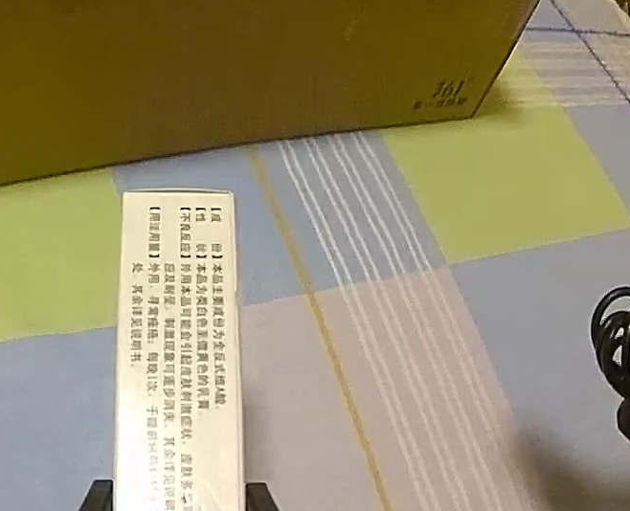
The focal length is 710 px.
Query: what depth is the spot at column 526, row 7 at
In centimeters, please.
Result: 36.6
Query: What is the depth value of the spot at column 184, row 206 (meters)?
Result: 0.148
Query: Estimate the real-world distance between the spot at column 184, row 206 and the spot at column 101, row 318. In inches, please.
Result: 7.0
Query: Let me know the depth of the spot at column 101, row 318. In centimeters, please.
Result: 30.7
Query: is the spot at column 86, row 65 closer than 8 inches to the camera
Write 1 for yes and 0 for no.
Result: 0
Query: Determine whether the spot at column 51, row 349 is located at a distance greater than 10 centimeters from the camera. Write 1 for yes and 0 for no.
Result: 1
